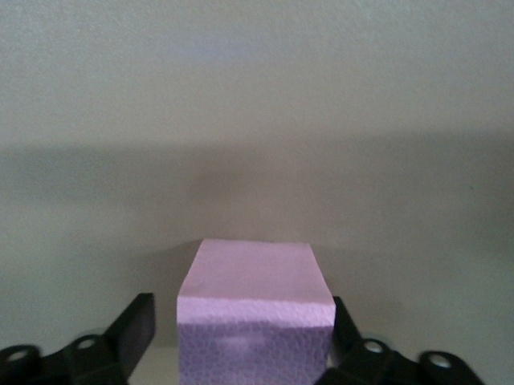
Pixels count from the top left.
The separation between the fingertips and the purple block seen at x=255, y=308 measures 5.8 centimeters.
